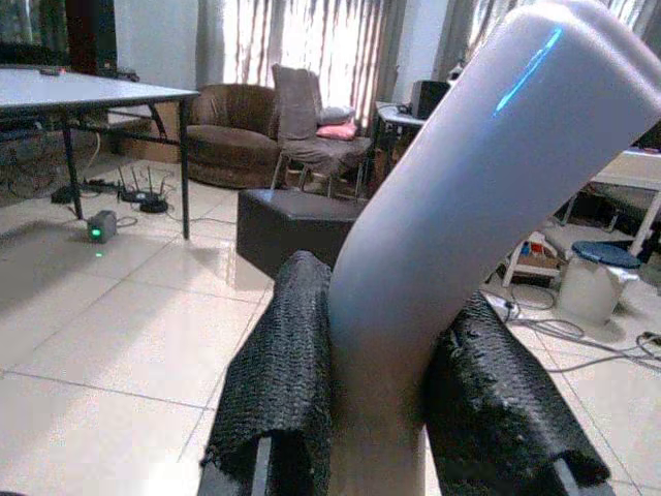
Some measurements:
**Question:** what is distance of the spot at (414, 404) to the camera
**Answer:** About 7 cm from the camera.

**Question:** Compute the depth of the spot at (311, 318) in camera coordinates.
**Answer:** Roughly 7 cm from the viewpoint.

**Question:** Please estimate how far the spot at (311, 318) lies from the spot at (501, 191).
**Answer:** It's about 4 cm.

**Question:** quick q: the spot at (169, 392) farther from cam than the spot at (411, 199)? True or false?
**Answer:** true

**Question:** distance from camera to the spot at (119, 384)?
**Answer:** Close to 101 cm.

